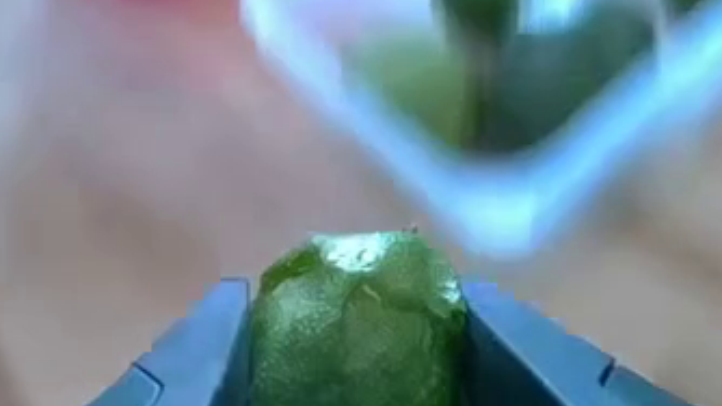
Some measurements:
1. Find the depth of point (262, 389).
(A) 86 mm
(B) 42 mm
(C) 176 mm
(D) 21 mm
A
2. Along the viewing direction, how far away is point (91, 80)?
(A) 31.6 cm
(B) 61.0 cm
A
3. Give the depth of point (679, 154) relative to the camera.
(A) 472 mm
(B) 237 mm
B
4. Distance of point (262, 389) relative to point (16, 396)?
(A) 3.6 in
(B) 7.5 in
B
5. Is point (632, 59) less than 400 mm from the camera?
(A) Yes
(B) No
A
